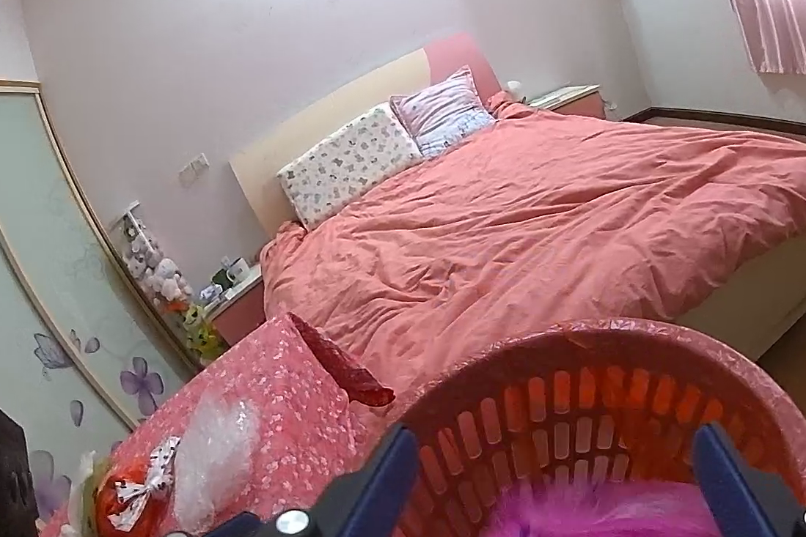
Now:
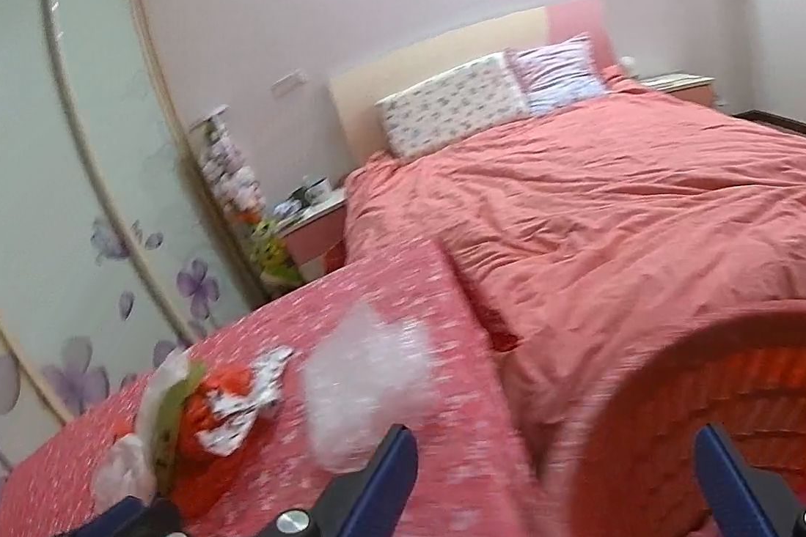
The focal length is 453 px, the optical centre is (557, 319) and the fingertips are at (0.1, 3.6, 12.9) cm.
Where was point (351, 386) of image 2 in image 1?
[196, 465]
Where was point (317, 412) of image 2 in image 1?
[181, 489]
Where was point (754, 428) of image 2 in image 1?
[569, 451]
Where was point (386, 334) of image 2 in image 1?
[222, 417]
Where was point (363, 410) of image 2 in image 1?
[200, 484]
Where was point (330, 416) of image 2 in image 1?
[187, 491]
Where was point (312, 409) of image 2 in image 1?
[178, 487]
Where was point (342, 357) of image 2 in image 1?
[194, 441]
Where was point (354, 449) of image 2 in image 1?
[199, 514]
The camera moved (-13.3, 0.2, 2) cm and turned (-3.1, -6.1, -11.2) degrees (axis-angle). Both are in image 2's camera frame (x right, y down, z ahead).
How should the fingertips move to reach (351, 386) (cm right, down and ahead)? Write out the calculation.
Match in image 1: (196, 465)
Lens distortion: too large to triangulate
Depth by eye ~ 26.0 cm
Right of the camera ~ -12.9 cm
Down from the camera ~ 4.2 cm
From the fingertips = (right, down, depth) - fingertips = (-12.9, 4.2, 26.0) - (0.1, 3.6, 12.9) = (-13.0, 0.6, 13.1) cm
Between the fingers? no
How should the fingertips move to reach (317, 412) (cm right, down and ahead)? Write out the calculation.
Match in image 1: (181, 489)
Lens distortion: too large to triangulate
Depth by eye ~ 25.1 cm
Right of the camera ~ -15.0 cm
Down from the camera ~ 5.9 cm
From the fingertips = (right, down, depth) - fingertips = (-15.0, 5.9, 25.1) - (0.1, 3.6, 12.9) = (-15.1, 2.3, 12.2) cm
Between the fingers? no
